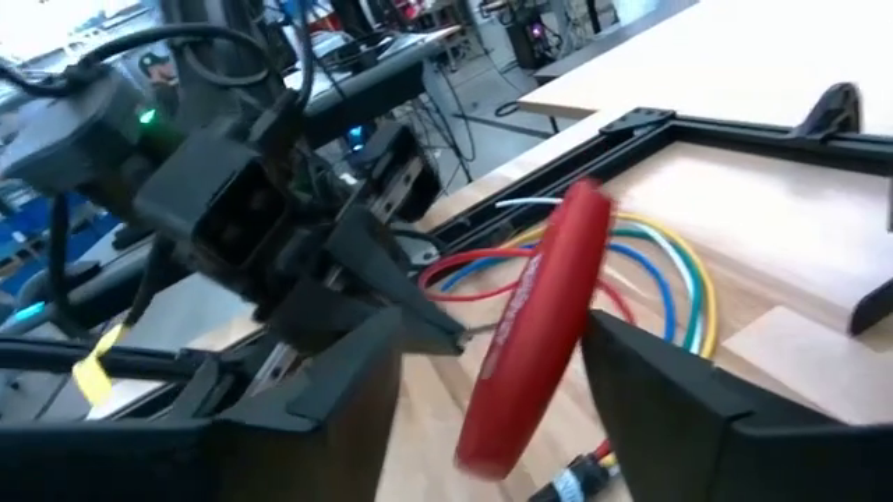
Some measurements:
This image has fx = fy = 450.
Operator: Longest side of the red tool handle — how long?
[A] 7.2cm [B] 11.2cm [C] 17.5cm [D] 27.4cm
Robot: [A]
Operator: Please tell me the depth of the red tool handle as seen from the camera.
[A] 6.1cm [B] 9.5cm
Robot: [B]
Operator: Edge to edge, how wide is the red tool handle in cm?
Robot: 1.7cm
